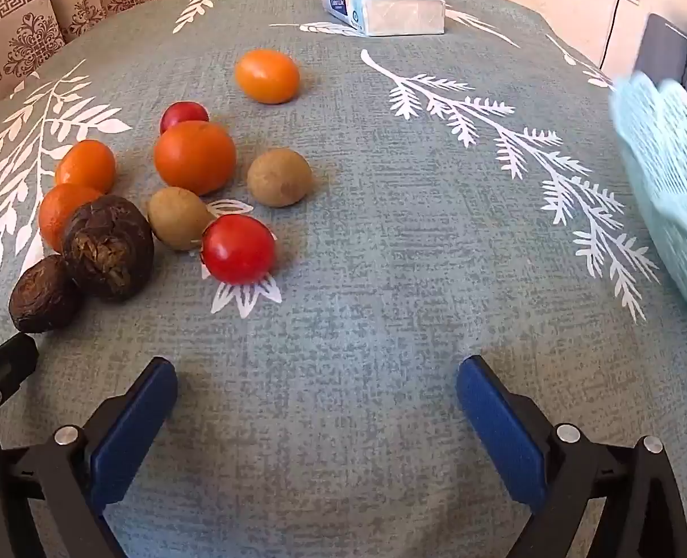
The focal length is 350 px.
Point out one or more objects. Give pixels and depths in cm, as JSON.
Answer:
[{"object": "tissue box", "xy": [386, 5], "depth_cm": 24.7}]

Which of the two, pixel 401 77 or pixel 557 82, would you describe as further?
pixel 557 82

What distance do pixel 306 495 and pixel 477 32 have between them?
433mm

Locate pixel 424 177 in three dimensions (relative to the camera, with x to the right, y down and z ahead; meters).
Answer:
(0.041, -0.050, 0.167)

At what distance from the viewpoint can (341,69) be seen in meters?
0.23

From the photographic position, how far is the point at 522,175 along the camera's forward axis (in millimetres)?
172

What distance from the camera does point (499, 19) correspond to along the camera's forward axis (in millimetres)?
339

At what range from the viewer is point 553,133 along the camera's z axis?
199mm

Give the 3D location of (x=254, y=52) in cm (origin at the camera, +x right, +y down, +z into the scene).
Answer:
(-5.5, -14.7, 18.7)

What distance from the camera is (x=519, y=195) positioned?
0.531ft

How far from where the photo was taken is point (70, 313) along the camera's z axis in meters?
0.11

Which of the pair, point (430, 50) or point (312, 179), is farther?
point (430, 50)

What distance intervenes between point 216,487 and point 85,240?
0.10m

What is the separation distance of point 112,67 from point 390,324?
1.249 ft

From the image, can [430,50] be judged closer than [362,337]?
No

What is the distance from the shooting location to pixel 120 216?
0.11 metres

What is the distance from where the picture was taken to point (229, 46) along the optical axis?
0.861 feet

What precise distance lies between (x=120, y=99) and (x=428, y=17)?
298mm
